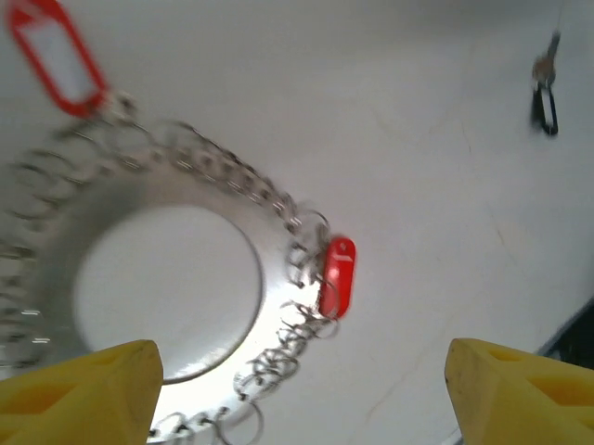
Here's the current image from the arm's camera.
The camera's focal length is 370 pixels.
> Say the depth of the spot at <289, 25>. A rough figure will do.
19 cm
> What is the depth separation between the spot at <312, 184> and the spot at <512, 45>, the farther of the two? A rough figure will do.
8 cm
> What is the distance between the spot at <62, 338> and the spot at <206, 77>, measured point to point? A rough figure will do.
13 cm
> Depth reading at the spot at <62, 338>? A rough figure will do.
15 cm
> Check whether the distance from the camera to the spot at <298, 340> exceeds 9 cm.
yes
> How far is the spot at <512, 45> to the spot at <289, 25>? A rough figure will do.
20 cm
